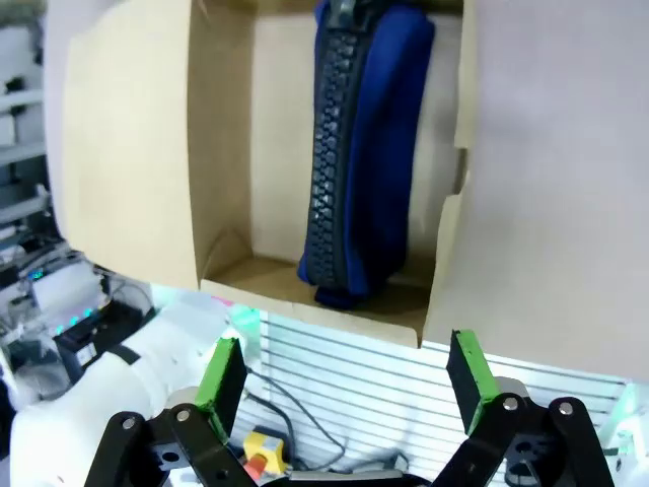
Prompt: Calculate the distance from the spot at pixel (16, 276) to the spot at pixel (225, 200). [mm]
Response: ~1821 mm

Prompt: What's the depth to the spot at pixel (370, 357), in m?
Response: It's roughly 0.528 m from the lens.

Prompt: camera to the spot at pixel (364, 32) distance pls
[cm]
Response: About 16.2 cm.

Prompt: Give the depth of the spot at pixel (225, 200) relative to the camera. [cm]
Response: It's about 30.1 cm away.

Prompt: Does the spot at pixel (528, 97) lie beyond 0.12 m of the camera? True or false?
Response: true

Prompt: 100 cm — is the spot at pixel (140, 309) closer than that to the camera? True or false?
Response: false

